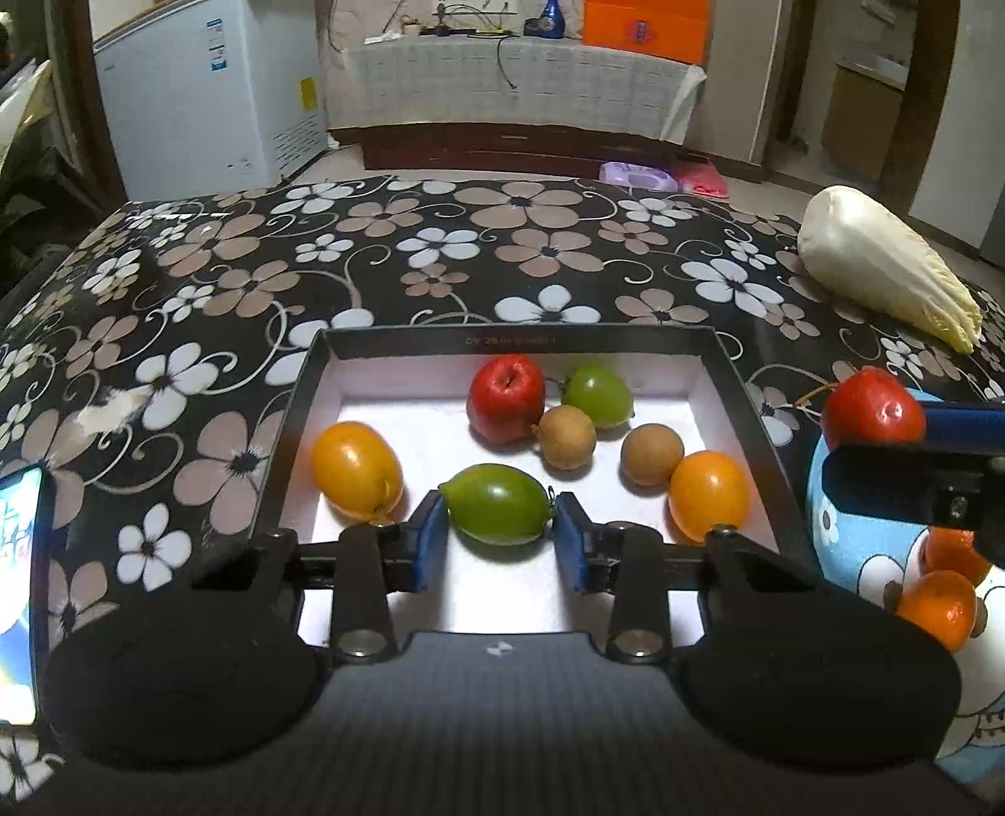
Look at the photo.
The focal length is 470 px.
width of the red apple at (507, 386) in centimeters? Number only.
3.0

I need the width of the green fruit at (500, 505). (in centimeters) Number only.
3.2

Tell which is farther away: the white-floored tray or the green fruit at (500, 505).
white-floored tray

